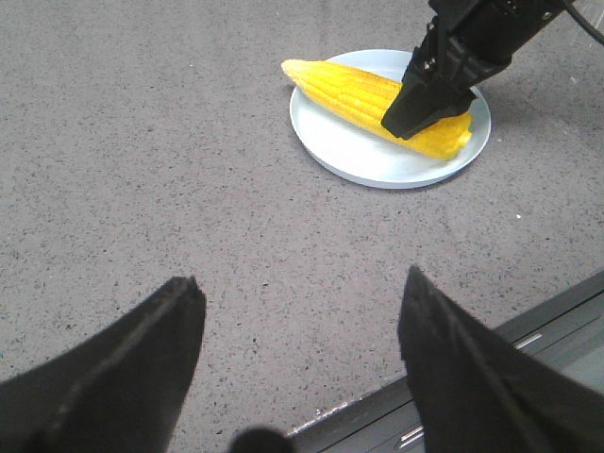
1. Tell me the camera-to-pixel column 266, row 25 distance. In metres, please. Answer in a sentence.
Along the camera's viewing axis, pixel column 266, row 25 is 0.547 m out.
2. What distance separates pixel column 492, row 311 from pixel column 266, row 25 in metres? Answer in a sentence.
The straight-line distance between pixel column 492, row 311 and pixel column 266, row 25 is 0.402 m.
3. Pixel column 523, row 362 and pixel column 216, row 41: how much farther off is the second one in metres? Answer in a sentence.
Depth-wise, pixel column 216, row 41 exceeds pixel column 523, row 362 by 0.449 m.
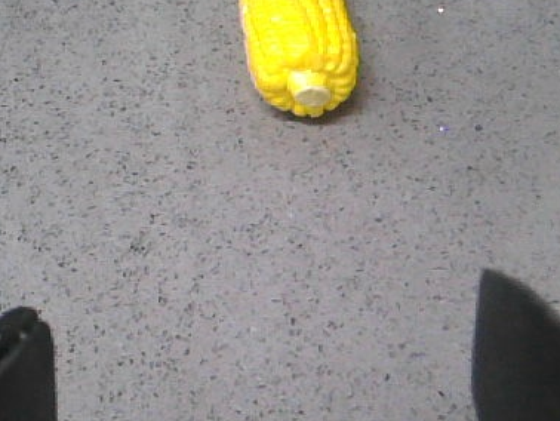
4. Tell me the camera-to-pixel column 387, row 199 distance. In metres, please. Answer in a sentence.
Along the camera's viewing axis, pixel column 387, row 199 is 0.324 m out.
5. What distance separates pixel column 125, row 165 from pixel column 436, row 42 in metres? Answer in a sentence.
The straight-line distance between pixel column 125, row 165 and pixel column 436, row 42 is 0.172 m.
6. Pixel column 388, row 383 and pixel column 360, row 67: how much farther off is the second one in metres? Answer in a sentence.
Depth-wise, pixel column 360, row 67 exceeds pixel column 388, row 383 by 0.083 m.
